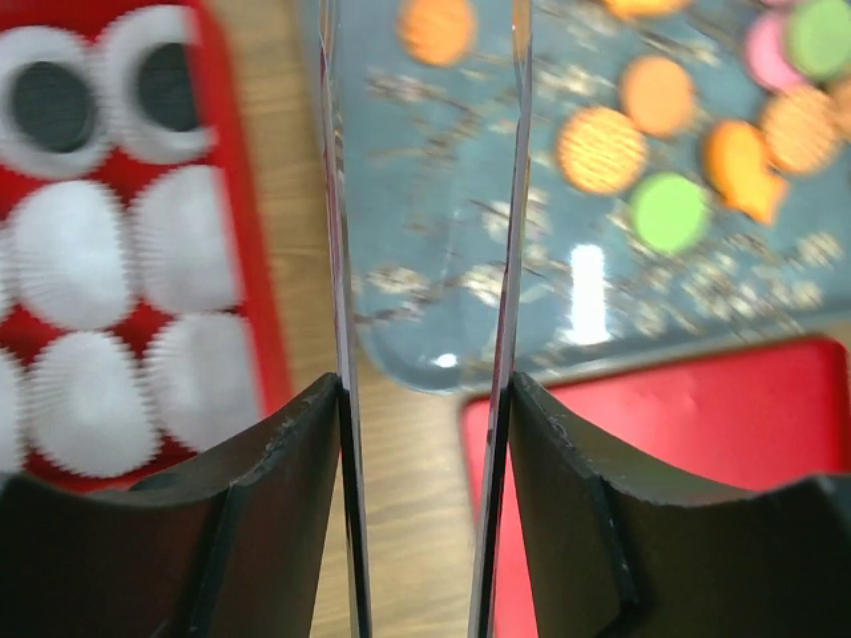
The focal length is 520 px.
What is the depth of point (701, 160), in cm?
30.9
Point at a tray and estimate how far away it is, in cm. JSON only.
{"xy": [430, 132], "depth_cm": 30.0}
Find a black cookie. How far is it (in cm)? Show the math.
Location: (55, 109)
Edges: (53, 63), (53, 152)
Apparent size = 152 - 63 = 89 px
Actual size ≈ 4.6 cm
Depth = focal length * actual size / apparent size = 520 * 4.6 / 89 = 26.9 cm
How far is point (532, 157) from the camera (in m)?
0.303
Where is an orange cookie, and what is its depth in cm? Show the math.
Location: (601, 152)
Edges: (568, 119), (631, 182)
Apparent size = sqrt((631 - 568)^2 + (182 - 119)^2) = 89 px
Actual size ≈ 5.2 cm
Depth = focal length * actual size / apparent size = 520 * 5.2 / 89 = 30.4 cm
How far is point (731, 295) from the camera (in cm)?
32.0
